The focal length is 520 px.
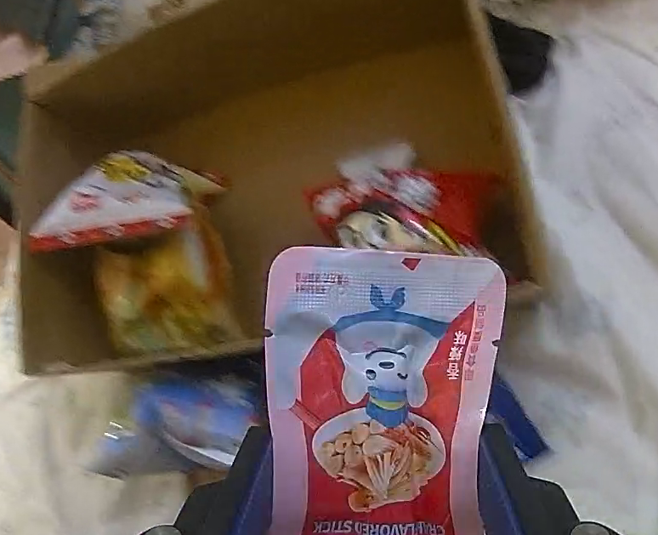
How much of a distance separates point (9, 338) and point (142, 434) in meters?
0.28

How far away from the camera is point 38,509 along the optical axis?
0.31 meters

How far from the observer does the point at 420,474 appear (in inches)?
4.19

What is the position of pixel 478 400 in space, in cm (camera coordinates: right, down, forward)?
(3.3, 2.9, 11.0)

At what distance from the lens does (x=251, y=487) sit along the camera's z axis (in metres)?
0.09

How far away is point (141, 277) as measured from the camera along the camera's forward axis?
300 millimetres

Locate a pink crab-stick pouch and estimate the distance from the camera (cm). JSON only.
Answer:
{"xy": [385, 456], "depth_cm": 10.8}

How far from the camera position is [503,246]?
25.1 centimetres

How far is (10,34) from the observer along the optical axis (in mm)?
536

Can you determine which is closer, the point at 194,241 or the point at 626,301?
the point at 626,301

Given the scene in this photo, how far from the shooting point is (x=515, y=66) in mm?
340

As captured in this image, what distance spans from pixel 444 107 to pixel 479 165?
4.4 centimetres

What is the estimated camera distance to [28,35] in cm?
53.1

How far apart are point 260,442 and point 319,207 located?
17.1 cm

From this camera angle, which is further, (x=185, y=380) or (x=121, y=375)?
(x=121, y=375)

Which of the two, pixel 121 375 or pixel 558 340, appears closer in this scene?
pixel 558 340

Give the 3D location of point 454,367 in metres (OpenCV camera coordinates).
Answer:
(0.028, 0.022, 0.112)

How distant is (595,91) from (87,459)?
428mm
